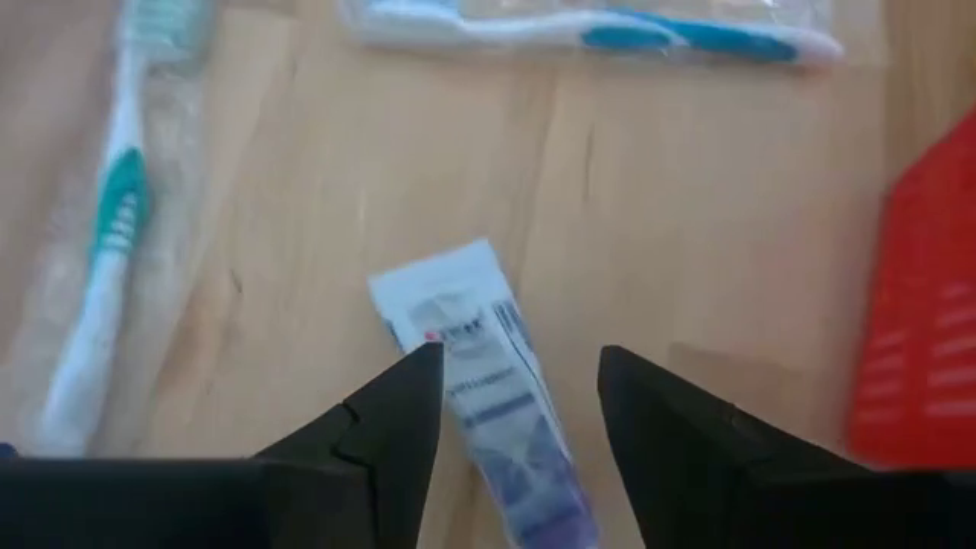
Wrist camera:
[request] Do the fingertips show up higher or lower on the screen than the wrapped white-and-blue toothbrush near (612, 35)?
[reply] The fingertips are lower in the 2D image.
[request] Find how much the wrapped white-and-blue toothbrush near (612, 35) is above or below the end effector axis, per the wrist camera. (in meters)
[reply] Should be 0.073 meters up.
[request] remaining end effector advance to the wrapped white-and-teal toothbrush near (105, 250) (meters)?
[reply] Around 0.032 meters forward.
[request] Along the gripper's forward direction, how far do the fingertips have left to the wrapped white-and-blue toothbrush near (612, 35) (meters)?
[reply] 0.082 meters more.
